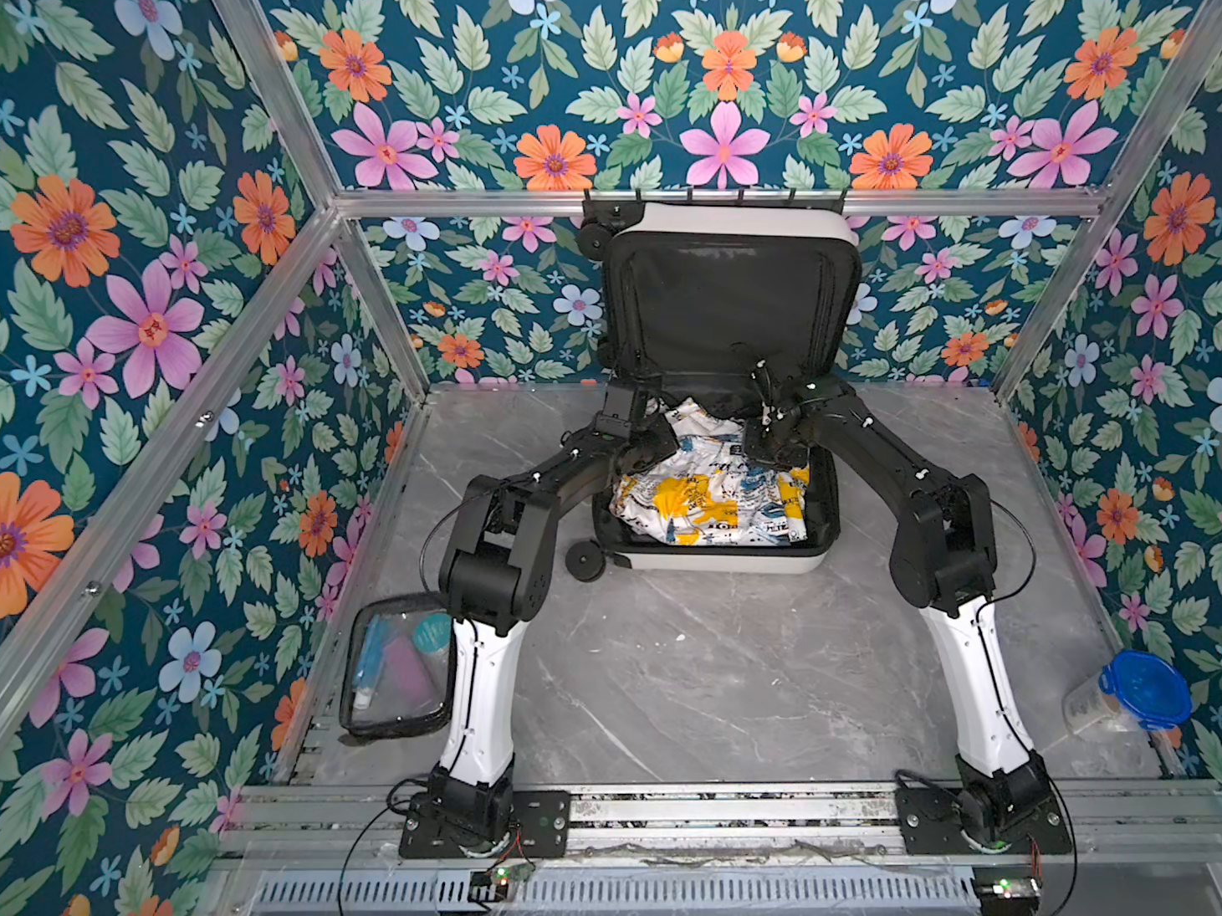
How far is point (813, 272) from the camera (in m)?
0.896
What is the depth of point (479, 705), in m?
0.617
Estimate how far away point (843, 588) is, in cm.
95.7
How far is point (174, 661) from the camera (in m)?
0.688
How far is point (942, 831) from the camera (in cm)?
74.1
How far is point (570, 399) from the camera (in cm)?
123.4
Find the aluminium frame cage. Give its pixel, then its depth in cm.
(108, 531), 56.8 cm
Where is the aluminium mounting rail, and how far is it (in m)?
(266, 830), 0.763 m
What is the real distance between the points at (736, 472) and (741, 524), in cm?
10.2
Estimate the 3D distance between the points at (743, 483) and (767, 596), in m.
0.179
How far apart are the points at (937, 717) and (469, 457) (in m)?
0.863
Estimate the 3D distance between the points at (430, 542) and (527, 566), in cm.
51.2
